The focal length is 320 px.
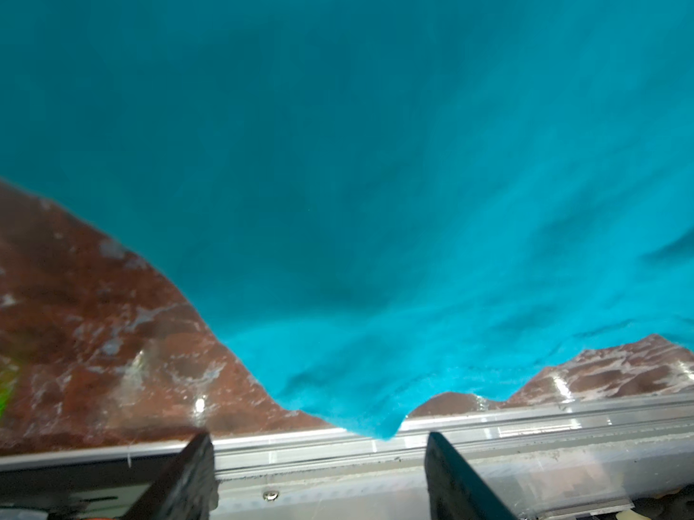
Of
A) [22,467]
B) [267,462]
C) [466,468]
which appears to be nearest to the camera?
[466,468]

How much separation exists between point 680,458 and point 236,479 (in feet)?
1.360

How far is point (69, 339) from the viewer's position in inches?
2.91

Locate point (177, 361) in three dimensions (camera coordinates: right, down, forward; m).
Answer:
(-0.050, 0.028, 0.089)

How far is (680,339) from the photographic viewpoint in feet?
0.397

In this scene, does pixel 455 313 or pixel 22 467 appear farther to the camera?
pixel 22 467

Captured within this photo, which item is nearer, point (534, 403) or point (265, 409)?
point (265, 409)

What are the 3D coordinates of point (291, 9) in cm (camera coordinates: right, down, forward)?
(-0.7, -2.8, 3.9)

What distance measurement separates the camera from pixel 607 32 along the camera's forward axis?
4.7 centimetres

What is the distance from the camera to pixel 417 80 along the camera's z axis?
1.88 inches

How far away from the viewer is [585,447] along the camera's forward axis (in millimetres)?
230

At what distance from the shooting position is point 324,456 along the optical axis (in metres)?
0.170

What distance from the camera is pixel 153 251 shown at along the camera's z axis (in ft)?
0.197

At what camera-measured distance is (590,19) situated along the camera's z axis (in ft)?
0.151

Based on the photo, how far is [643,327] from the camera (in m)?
0.114

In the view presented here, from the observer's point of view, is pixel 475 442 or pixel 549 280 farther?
pixel 475 442

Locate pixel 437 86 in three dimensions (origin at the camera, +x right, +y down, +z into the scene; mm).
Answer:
(13, -24, 49)

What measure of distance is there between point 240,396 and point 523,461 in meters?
0.223

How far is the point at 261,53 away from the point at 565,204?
0.060m

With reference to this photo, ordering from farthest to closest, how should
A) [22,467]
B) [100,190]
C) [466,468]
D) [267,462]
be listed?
1. [267,462]
2. [22,467]
3. [466,468]
4. [100,190]

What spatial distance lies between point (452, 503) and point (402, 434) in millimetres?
97

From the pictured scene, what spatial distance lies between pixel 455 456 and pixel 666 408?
0.207 m

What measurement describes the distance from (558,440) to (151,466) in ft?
0.791
